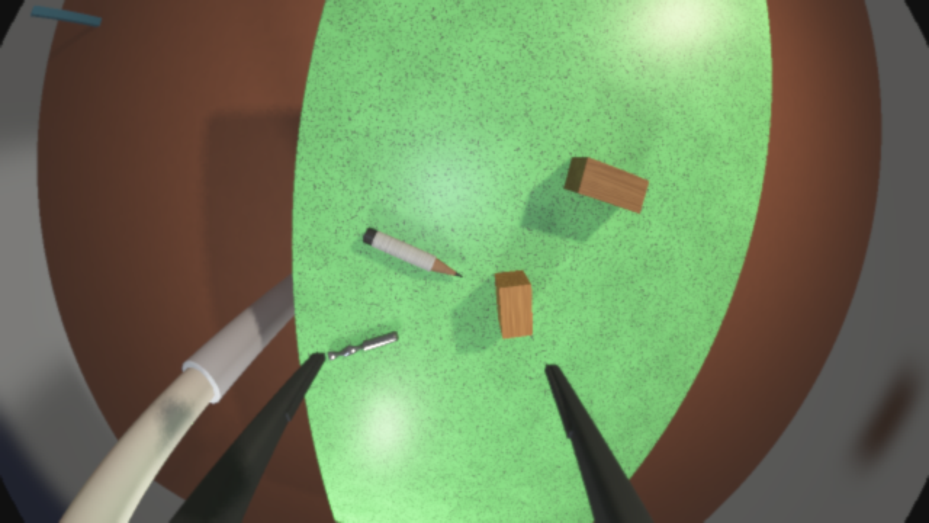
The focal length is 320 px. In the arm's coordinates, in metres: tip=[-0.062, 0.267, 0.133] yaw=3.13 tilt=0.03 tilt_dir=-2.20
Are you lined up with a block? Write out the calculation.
Block: pixel (514, 304)
Going straight down, the gripper lands at: (446, 247)
Offset right in the picture ≈ 0.072 m
Offset up in the picture ≈ -0.044 m
Picture right, in the arm's axes = (cos(yaw), sin(yaw)) = (cos(3.13), sin(3.13)) = (-1.000, 0.012)
Picture up, in the arm's axes = (-sin(yaw), cos(yaw)) = (-0.012, -1.000)
Move = offset right · picture right + offset up · picture up = 0.072 · (-1.000, 0.012) + (-0.044) · (-0.012, -1.000) = (-0.071, 0.045) m
Goal = tip + move = (-0.062, 0.267) + (-0.071, 0.045) = (-0.133, 0.312) m
Distance to move = √((-0.071)² + 0.045²) = 0.084 m
Lined up (within 0.02 m)? 0.084 ≥ 0.02, so no
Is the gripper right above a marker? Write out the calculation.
Marker: pixel (407, 252)
Going straight down, the gripper lands at: (446, 247)
Offset right in the picture ≈ -0.040 m
Offset up in the picture ≈ -0.001 m
Picture right, in the arm's axes = (cos(yaw), sin(yaw)) = (cos(3.13), sin(3.13)) = (-1.000, 0.012)
Picture up, in the arm's axes = (-sin(yaw), cos(yaw)) = (-0.012, -1.000)
Move = offset right · picture right + offset up · picture up = -0.040 · (-1.000, 0.012) + (-0.001) · (-0.012, -1.000) = (0.040, 0.001) m
Goal = tip + move = (-0.062, 0.267) + (0.040, 0.001) = (-0.022, 0.268) m
Distance to move = √(0.040² + 0.001²) = 0.040 m
Lined up (within 0.02 m)? 0.040 ≥ 0.02, so no
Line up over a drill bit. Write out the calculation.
Drill bit: pixel (366, 345)
Going straight down, the gripper lands at: (446, 247)
Offset right in the picture ≈ -0.095 m
Offset up in the picture ≈ -0.121 m
Picture right, in the arm's axes = (cos(yaw), sin(yaw)) = (cos(3.13), sin(3.13)) = (-1.000, 0.012)
Picture up, in the arm's axes = (-sin(yaw), cos(yaw)) = (-0.012, -1.000)
Move = offset right · picture right + offset up · picture up = -0.095 · (-1.000, 0.012) + (-0.121) · (-0.012, -1.000) = (0.096, 0.120) m
Goal = tip + move = (-0.062, 0.267) + (0.096, 0.120) = (0.034, 0.387) m
Distance to move = √(0.096² + 0.120²) = 0.154 m
Already lined up (within 0.02 m)? 0.154 ≥ 0.02, so no
